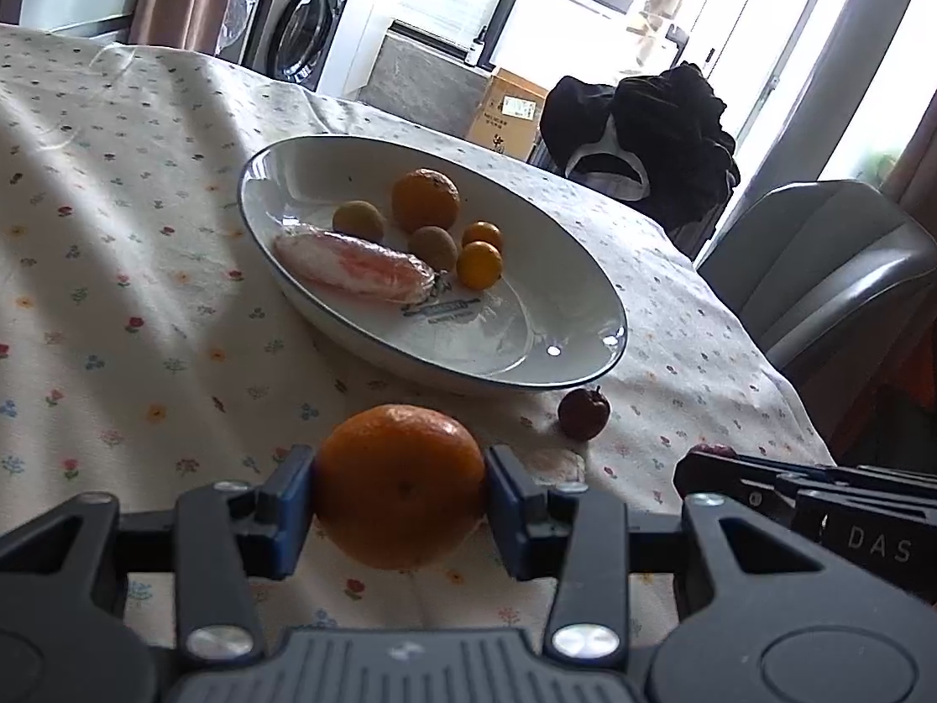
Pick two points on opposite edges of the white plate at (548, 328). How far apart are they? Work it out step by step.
Physical size: about 19.2 cm
Edges: (238, 192), (623, 349)
Size in the image = sqrt((623 - 238)^2 + (349 - 192)^2) = 416 px
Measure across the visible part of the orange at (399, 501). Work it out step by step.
Physical size: about 3.6 cm
Edges: (399, 405), (399, 569)
Size in the image = 569 - 405 = 164 px
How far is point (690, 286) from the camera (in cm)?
48.5
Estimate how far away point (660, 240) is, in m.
0.558
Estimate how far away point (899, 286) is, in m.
0.671
